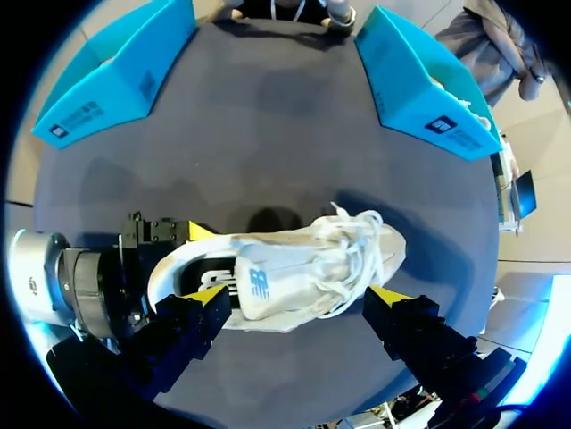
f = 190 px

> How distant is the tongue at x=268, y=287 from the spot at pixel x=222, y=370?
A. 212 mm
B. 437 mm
A
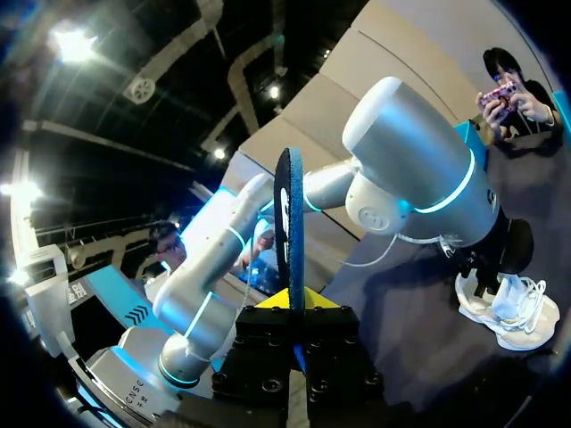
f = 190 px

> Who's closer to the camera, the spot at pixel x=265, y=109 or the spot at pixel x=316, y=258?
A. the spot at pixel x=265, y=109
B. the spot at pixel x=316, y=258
B
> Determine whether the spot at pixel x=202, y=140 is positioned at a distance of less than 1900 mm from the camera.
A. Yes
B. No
B
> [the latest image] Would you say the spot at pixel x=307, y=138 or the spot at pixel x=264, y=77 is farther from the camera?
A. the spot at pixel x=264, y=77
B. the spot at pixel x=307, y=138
A
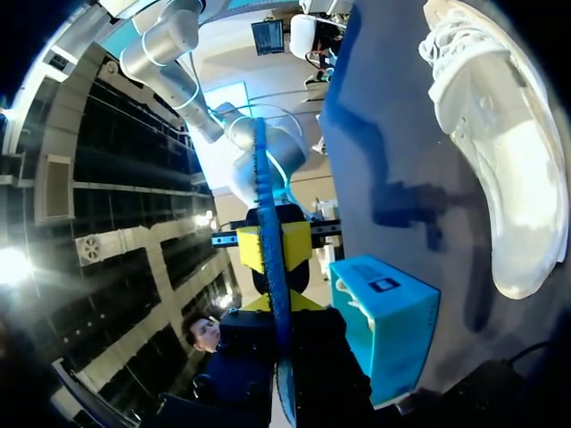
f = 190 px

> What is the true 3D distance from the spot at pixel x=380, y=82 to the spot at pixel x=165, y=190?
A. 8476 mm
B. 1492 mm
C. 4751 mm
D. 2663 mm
C
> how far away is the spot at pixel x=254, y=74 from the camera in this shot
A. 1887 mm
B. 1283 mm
A
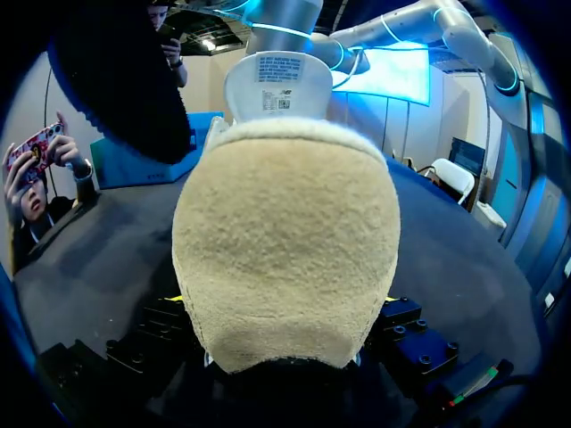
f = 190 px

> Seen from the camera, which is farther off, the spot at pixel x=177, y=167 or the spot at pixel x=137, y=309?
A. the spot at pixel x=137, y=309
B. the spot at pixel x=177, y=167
B
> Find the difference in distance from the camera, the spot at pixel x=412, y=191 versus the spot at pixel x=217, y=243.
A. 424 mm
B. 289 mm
B
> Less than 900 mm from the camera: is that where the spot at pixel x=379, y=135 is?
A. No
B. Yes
A
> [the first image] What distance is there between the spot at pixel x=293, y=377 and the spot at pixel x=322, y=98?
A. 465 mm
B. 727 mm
A
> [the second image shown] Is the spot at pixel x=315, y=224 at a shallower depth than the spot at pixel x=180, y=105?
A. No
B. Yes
B
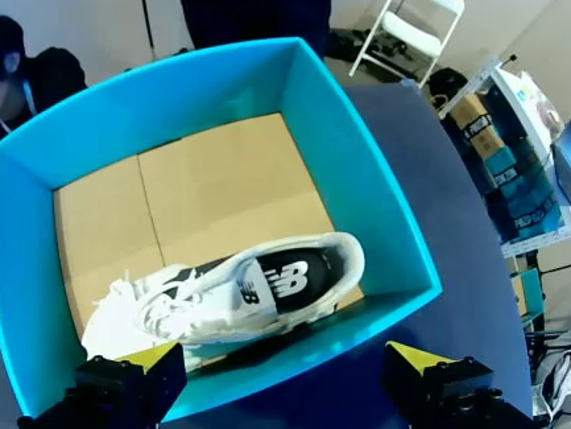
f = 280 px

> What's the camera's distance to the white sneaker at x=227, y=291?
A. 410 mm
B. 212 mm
B
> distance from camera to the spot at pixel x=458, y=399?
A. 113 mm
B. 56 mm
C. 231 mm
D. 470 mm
B
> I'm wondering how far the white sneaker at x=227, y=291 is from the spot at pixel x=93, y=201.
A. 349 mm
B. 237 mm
B
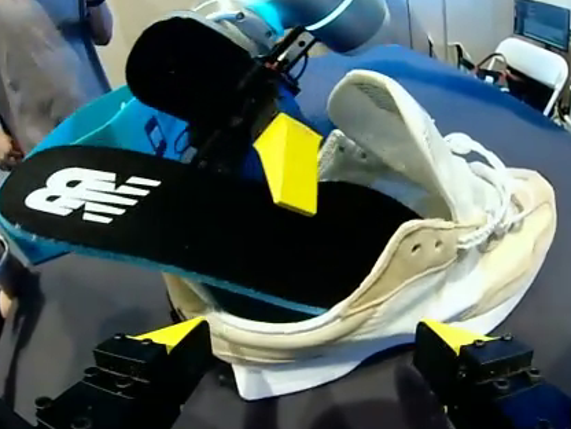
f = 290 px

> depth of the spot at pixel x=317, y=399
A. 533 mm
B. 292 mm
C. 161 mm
C
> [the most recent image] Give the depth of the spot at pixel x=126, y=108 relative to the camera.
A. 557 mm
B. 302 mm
B
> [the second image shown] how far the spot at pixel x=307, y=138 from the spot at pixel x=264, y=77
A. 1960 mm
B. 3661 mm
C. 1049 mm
B
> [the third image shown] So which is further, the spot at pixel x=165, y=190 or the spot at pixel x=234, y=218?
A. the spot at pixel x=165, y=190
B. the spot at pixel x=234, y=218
A
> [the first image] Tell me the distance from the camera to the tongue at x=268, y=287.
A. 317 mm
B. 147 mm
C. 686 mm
B
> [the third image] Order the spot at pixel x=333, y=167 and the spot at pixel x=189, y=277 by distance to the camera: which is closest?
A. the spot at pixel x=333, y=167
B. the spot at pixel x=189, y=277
A
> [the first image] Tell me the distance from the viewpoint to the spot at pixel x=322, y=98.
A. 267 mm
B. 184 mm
A
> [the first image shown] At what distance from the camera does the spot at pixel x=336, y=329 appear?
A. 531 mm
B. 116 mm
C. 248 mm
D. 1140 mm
C
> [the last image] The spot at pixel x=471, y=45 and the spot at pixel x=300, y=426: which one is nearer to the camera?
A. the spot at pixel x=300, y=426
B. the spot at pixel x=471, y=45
A
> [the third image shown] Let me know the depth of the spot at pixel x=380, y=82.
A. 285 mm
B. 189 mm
A
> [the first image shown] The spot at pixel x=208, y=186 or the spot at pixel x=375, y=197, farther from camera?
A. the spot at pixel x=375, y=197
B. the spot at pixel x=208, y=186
A
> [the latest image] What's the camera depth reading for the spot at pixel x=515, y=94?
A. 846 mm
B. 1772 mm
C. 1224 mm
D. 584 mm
A
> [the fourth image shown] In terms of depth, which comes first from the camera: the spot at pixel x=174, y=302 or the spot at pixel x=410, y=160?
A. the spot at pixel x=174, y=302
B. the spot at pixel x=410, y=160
A
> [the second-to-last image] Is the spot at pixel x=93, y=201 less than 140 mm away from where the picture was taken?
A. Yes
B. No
B
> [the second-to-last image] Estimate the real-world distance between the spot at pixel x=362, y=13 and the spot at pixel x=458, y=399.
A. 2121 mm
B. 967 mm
A
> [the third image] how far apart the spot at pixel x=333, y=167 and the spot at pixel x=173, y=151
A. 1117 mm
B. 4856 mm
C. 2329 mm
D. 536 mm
B
